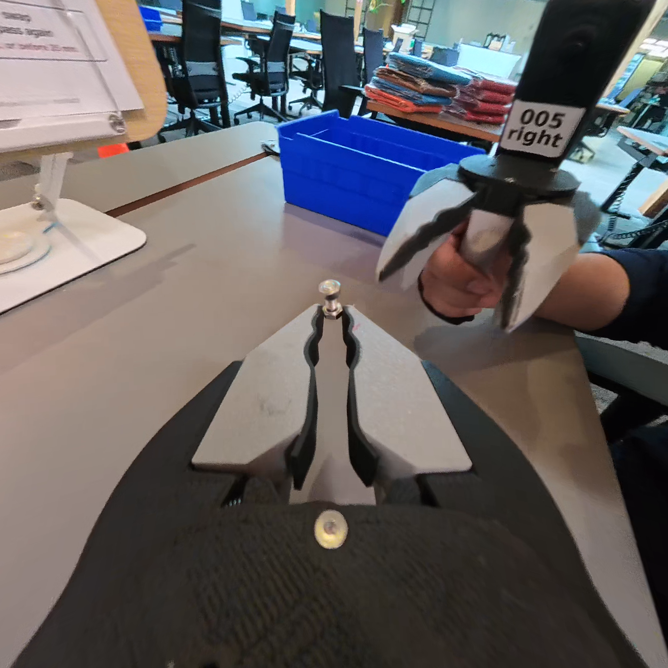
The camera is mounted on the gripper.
### What's the distance from my viewpoint to pixel (x=585, y=106)?
(1) 10 centimetres (2) 16 centimetres (3) 6 centimetres (4) 4 centimetres
2

### What's the distance from my viewpoint to pixel (x=486, y=161)?
(1) 37 centimetres (2) 20 centimetres
2

### What's the distance from my viewpoint to pixel (x=152, y=108)?
(1) 15 centimetres (2) 49 centimetres (3) 27 centimetres
3

### What's the distance from my viewpoint to pixel (x=636, y=224)?
(1) 290 centimetres (2) 451 centimetres (3) 703 centimetres
1

